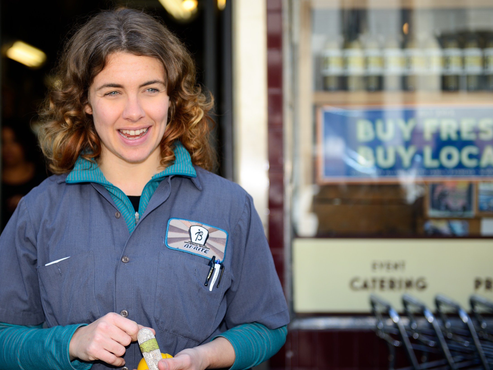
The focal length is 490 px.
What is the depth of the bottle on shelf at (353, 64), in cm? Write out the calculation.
Endpoints: (354, 39), (357, 90)
Real size ≈ 36.2 cm
Size in pixels = √((357 − 354)² + (90 − 39)²) = 51 px
Depth = focal length × real size ÷ size in pixels = 490 × 36.2 ÷ 51 = 347.8 cm
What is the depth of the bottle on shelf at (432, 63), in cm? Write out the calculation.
Endpoints: (432, 36), (430, 90)
Real size ≈ 38.1 cm
Size in pixels = √((432 − 430)² + (90 − 36)²) = 54 px
Depth = focal length × real size ÷ size in pixels = 490 × 38.1 ÷ 54 = 345.7 cm
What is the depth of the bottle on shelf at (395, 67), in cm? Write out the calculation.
Endpoints: (393, 38), (393, 90)
Real size ≈ 36.5 cm
Size in pixels = 90 − 38 = 52 px
Depth = focal length × real size ÷ size in pixels = 490 × 36.5 ÷ 52 = 343.9 cm
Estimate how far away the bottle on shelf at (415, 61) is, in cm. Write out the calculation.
Endpoints: (414, 38), (411, 91)
Real size ≈ 37.0 cm
Size in pixels = √((414 − 411)² + (91 − 38)²) = 53 px
Depth = focal length × real size ÷ size in pixels = 490 × 37.0 ÷ 53 = 342.1 cm
